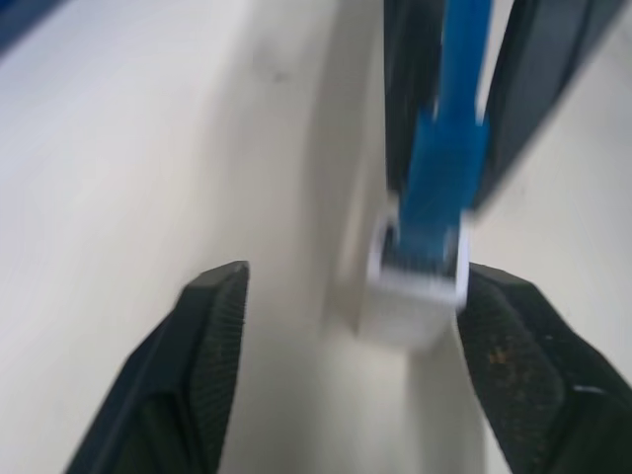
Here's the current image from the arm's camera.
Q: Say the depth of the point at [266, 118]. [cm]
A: 14.3 cm
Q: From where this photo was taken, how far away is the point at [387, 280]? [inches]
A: 3.1 in
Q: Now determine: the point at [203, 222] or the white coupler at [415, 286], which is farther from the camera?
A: the point at [203, 222]
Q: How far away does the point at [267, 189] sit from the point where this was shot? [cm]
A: 12.8 cm
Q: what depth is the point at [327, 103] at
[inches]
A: 5.8 in
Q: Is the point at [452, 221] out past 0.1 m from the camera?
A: no
